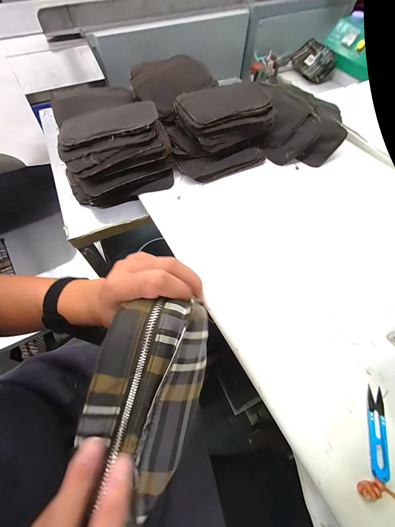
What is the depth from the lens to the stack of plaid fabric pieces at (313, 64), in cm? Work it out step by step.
Edges: (298, 49), (329, 74)
True span across the view ≈ 18.9 cm
Span in pixels = √((329 − 298)² + (74 − 49)²) = 40 px
Focal length ≈ 220 px
Distance = focal length × true span ÷ span in pixels = 220 × 18.9 ÷ 40 = 104.0 cm
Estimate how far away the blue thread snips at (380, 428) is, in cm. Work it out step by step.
Edges: (378, 386), (386, 484)
True span across the view ≈ 12.5 cm
Span in pixels = √((386 − 378)² + (484 − 386)²) = 98 px
Distance = focal length × true span ÷ span in pixels = 220 × 12.5 ÷ 98 = 28.1 cm
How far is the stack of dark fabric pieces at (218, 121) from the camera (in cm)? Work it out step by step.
Edges: (176, 122), (271, 99)
True span across the view ≈ 23.1 cm
Span in pixels = √((271 − 176)² + (122 − 99)²) = 98 px
Distance = focal length × true span ÷ span in pixels = 220 × 23.1 ÷ 98 = 51.9 cm
